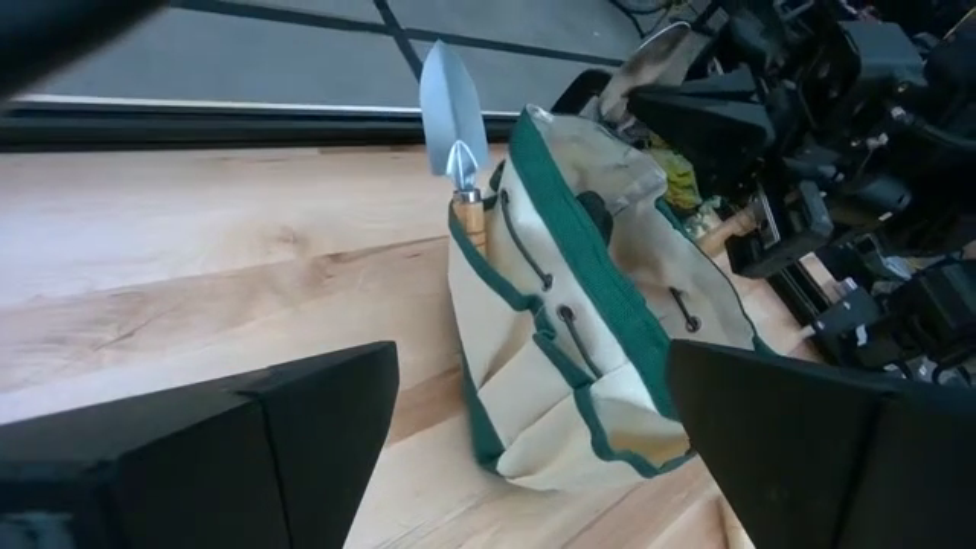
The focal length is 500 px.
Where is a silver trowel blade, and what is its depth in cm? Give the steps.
Position in the image: (449, 93)
Endpoints: (423, 119), (480, 108)
Span in the image = √((480 − 423)² + (119 − 108)²) = 58 px
Real span ≈ 3.2 cm
Distance from the camera = focal length × real span / span in the image = 500 × 3.2 / 58 = 27.6 cm
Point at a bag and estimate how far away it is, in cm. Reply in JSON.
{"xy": [574, 305], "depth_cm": 24.3}
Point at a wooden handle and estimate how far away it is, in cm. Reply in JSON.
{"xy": [468, 211], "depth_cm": 26.8}
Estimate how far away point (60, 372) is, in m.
0.227
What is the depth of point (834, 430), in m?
0.068
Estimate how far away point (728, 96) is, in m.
0.289
